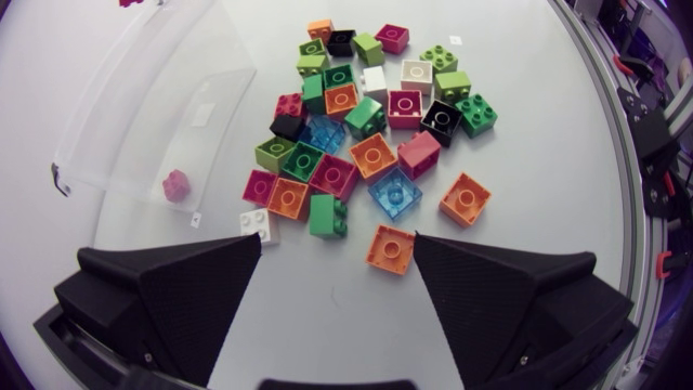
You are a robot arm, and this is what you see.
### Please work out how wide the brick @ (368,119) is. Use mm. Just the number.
36

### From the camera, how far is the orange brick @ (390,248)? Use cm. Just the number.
18.2

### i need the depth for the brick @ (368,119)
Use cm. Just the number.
20.7

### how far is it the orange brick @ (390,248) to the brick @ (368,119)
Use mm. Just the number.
109

